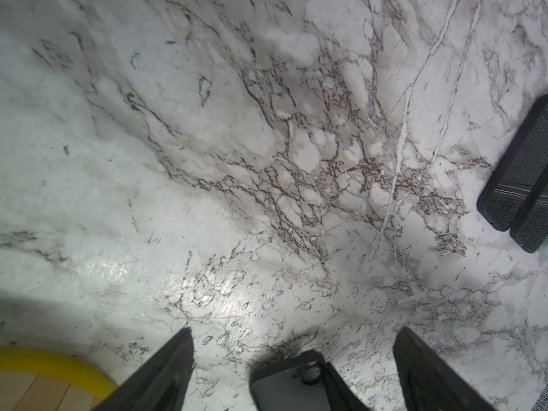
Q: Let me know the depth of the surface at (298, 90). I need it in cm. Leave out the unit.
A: 17.1
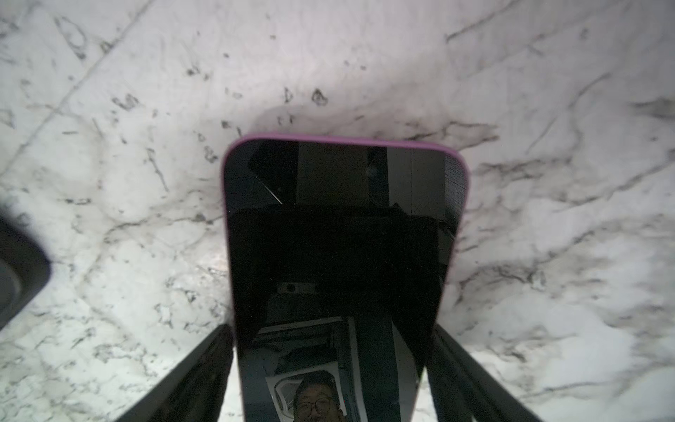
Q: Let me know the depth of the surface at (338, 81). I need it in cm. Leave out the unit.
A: 6.8
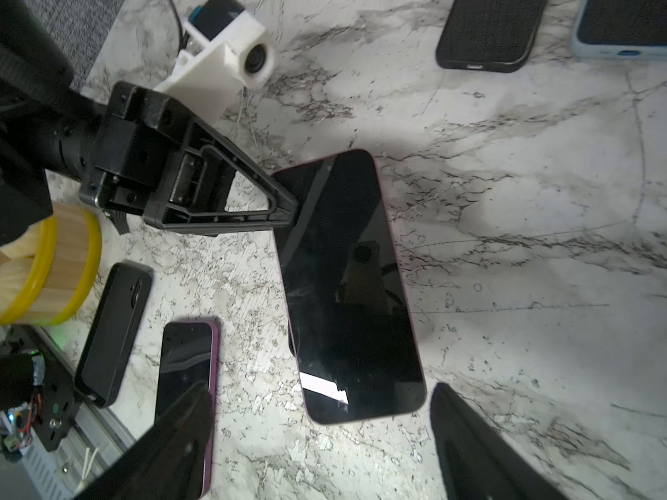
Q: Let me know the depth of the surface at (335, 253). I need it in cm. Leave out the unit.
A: 16.8
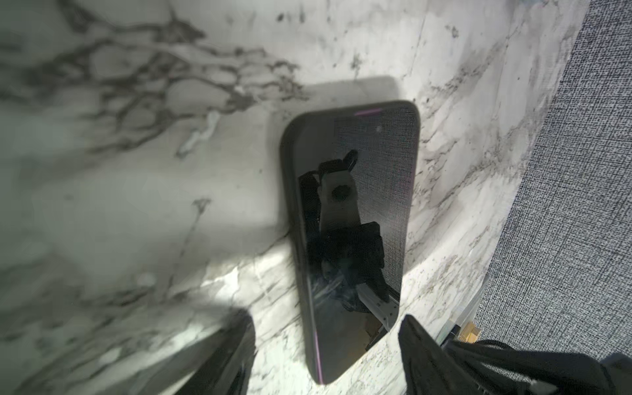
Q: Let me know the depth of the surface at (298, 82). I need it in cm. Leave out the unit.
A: 7.7
